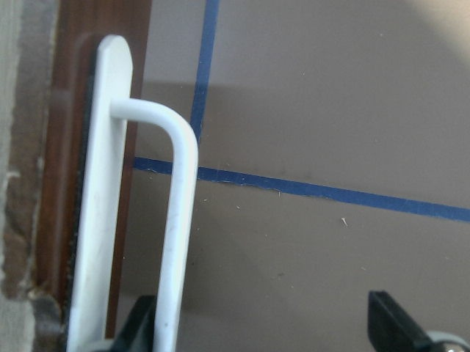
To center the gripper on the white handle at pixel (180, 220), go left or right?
Left for the white handle at pixel (180, 220).
